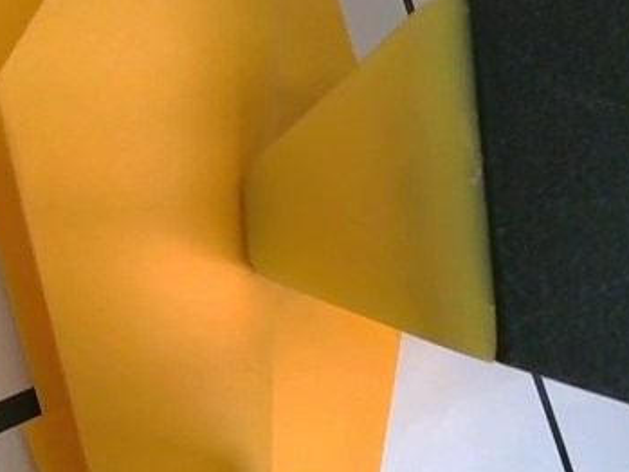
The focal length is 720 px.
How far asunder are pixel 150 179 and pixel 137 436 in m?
0.037

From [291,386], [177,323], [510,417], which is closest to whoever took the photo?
[177,323]

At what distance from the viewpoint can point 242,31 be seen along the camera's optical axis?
0.137 meters

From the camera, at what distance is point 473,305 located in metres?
0.068

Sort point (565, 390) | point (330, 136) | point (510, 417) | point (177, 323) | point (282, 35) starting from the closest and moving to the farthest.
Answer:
point (330, 136)
point (177, 323)
point (282, 35)
point (510, 417)
point (565, 390)

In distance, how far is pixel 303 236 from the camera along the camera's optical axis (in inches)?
3.40

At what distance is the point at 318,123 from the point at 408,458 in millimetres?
88

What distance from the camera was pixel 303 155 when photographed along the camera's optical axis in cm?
8.5

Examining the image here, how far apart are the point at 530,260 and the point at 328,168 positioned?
2.6 centimetres

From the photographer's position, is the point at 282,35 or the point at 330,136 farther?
the point at 282,35

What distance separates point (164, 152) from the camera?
106mm

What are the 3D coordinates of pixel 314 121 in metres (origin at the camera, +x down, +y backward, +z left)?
(-0.013, -0.084, 0.000)

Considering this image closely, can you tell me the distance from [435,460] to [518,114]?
0.106 meters

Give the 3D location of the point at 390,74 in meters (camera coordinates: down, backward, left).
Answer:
(-0.016, -0.073, -0.007)

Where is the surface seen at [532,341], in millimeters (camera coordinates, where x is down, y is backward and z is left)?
(10, -66, -20)

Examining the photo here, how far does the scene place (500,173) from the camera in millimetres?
66

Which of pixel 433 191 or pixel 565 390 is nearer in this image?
pixel 433 191

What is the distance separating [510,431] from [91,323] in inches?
4.50

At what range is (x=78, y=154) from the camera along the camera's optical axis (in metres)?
0.098

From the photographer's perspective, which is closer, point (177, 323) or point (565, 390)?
point (177, 323)

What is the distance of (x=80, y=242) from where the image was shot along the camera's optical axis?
0.097 metres

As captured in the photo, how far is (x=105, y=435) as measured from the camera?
3.80 inches

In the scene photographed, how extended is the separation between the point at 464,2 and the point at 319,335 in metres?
0.078
